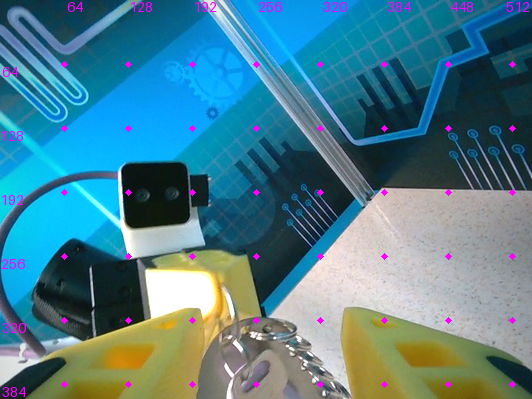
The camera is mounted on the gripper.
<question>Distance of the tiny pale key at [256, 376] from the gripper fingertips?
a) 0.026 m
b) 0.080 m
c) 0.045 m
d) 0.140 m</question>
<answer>c</answer>
